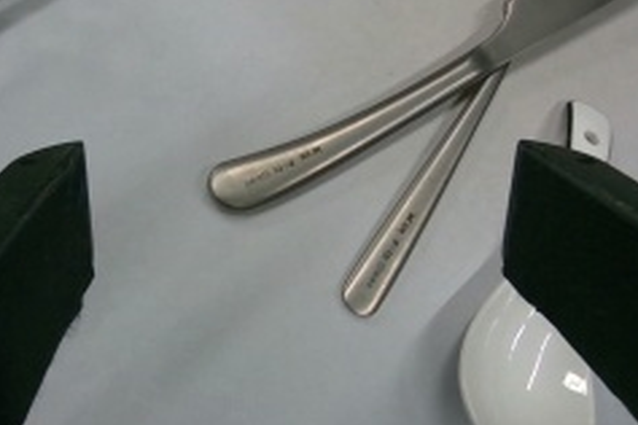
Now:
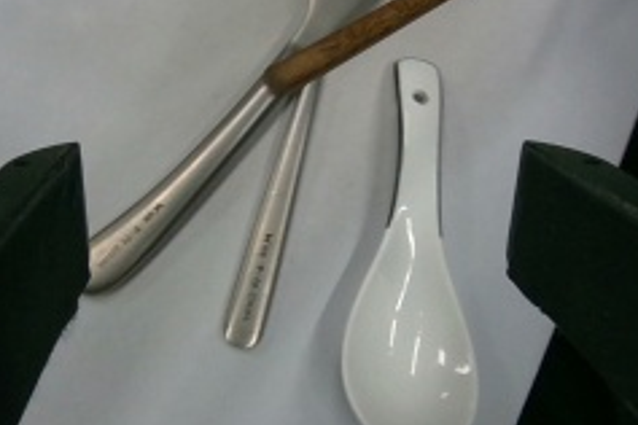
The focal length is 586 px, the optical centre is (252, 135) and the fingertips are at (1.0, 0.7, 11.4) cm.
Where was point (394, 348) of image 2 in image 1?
[514, 359]
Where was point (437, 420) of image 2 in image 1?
out of view
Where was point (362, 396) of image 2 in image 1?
[475, 399]
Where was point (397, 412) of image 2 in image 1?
[509, 424]
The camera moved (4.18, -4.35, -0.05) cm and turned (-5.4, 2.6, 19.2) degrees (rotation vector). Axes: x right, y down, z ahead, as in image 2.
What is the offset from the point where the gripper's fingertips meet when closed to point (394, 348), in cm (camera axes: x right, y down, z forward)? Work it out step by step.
Match in image 1: (514, 359)
Lens distortion: small
Without the rotation = (514, 359) rotated by (5.4, -2.6, -19.2) degrees = (525, 206)
Disparity in y = 206 - 348 = -142 px
Pixels from centre = 206 - 135 = 71 px
Depth = (focal length * move down - pixels from centre * move ahead) / disparity = (586 * (-4.35) - 71 * (-0.05)) / (-142) = (-2549.1 - (-3.55)) / (-142) = -2545.55 / (-142) = 17.9 cm
Right of the camera = (x - centre x) * depth / focal length = (394 - 252) * 17.9 / 586 = 4.3 cm
Down from the camera = (y - centre y) * depth / focal length = (348 - 135) * 17.9 / 586 = 6.5 cm
Offset = (right, down, depth) - fingertips = (4.3, 6.5, 17.9) - (1.0, 0.7, 11.4) = (3.3, 5.8, 6.5) cm
Between the fingers? no
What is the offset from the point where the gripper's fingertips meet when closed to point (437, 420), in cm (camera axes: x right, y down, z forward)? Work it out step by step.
Match in image 1: out of view, so can't triangulate
Depth ≈ 17.1 cm
Right of the camera = (x - centre x) * depth / focal length = (437 - 252) * 17.1 / 586 = 5.4 cm
Down from the camera = (y - centre y) * depth / focal length = (420 - 135) * 17.1 / 586 = 8.3 cm
Offset = (right, down, depth) - fingertips = (5.4, 8.3, 17.1) - (1.0, 0.7, 11.4) = (4.4, 7.6, 5.7) cm
Between the fingers? no
